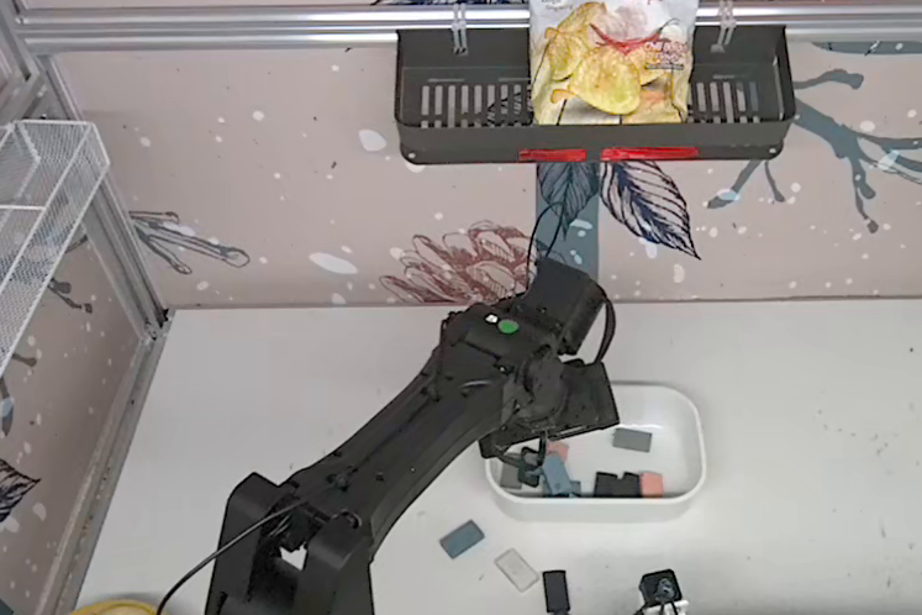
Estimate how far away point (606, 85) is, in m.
0.883
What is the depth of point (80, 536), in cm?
107.2
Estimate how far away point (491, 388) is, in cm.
63.6
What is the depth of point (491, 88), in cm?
96.3
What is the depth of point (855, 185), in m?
1.168
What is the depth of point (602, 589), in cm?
96.2
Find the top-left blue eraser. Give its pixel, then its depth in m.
(463, 536), 0.999 m
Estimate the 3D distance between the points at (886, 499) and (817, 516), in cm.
10.8
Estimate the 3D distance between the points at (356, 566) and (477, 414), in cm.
15.4
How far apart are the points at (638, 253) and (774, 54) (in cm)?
35.0
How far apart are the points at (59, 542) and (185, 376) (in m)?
0.252
